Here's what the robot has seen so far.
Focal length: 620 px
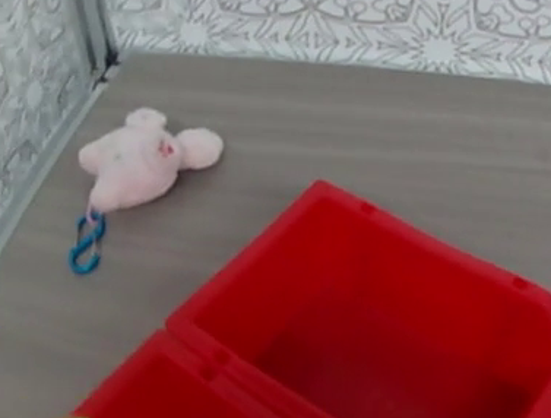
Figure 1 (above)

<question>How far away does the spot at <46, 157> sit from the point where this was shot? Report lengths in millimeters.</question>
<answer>576</answer>
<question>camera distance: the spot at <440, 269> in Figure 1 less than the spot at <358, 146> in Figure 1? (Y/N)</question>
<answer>Y</answer>
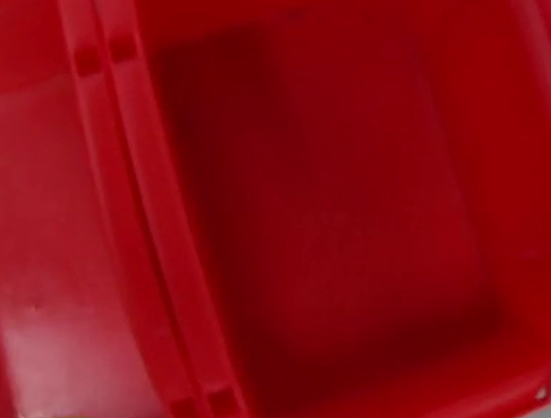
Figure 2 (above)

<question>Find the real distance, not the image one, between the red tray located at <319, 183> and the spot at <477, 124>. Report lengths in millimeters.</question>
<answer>62</answer>
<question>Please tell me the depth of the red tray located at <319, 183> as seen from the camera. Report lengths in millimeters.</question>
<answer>227</answer>
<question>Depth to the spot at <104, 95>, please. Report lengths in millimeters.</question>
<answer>145</answer>
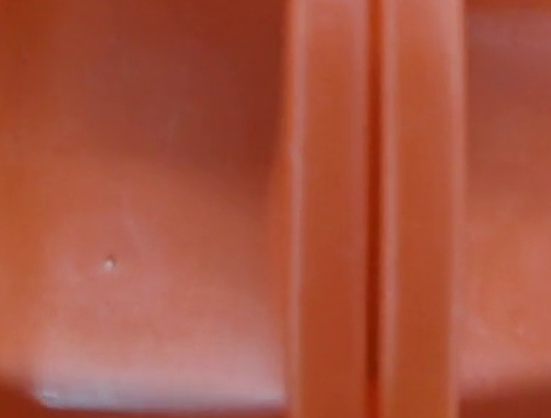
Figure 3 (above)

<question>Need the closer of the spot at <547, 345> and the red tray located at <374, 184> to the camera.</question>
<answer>red tray located at <374, 184></answer>
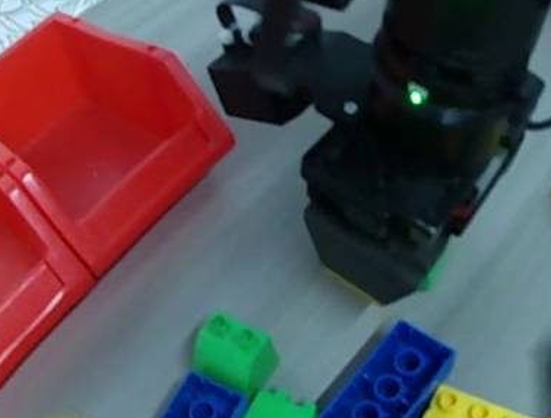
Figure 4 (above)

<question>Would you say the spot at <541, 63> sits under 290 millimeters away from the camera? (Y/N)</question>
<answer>N</answer>
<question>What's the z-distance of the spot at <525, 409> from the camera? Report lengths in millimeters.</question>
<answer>260</answer>
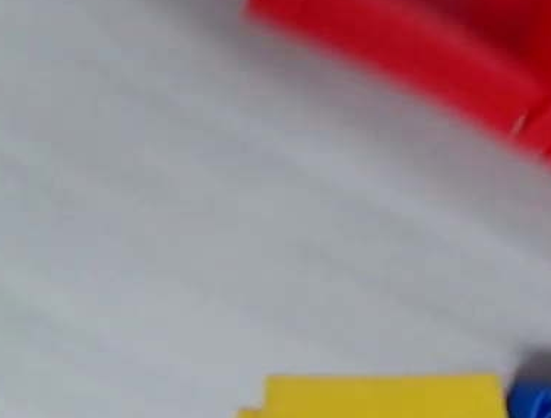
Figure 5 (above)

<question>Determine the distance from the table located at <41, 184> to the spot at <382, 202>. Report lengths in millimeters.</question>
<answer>129</answer>
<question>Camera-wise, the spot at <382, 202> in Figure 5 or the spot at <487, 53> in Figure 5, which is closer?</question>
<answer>spot at <487, 53> in Figure 5</answer>
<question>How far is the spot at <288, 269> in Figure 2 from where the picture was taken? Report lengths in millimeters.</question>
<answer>224</answer>
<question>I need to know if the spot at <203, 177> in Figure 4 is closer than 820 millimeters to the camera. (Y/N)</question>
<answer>Y</answer>
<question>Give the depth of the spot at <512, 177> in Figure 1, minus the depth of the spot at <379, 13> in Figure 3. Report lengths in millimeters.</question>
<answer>368</answer>
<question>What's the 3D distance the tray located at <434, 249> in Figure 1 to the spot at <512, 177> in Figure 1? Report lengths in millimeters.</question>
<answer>171</answer>
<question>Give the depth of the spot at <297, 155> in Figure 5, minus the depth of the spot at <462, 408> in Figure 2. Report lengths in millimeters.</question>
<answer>43</answer>
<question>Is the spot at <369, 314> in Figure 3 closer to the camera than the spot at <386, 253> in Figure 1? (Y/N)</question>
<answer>Y</answer>
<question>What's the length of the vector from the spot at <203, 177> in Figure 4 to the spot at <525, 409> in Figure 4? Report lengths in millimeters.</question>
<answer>239</answer>
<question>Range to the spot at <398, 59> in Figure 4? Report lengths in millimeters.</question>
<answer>203</answer>
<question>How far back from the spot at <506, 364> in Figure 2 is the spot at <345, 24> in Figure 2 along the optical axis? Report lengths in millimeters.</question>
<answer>35</answer>
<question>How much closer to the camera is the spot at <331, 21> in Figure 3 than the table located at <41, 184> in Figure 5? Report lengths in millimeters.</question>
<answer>144</answer>
